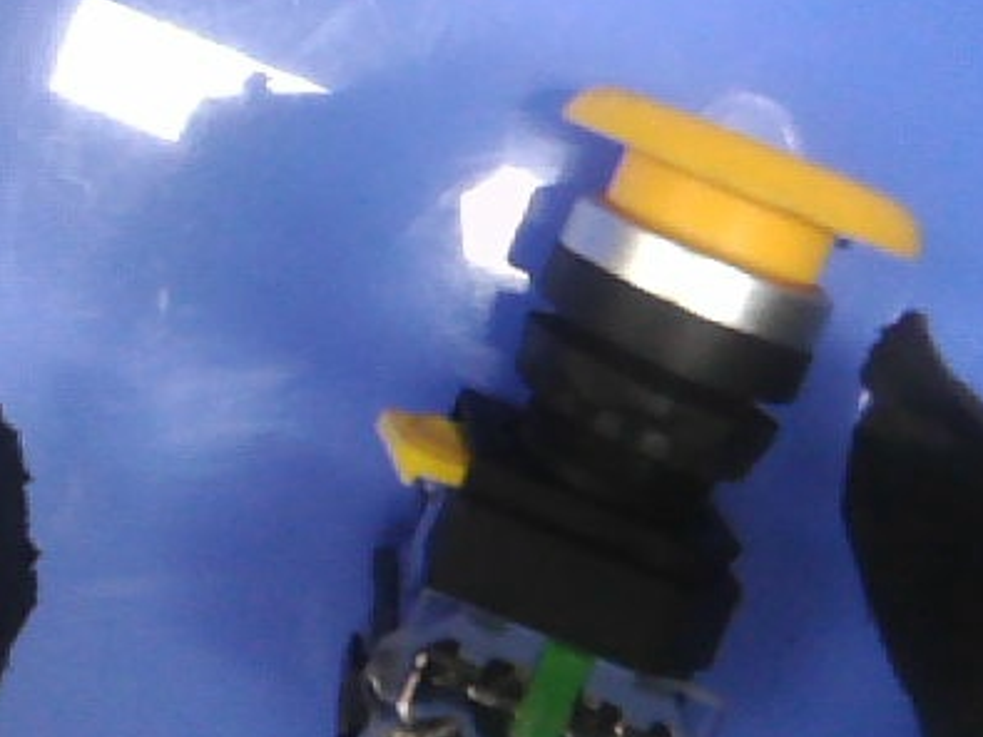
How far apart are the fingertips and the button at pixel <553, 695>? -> approx. 1.9 cm
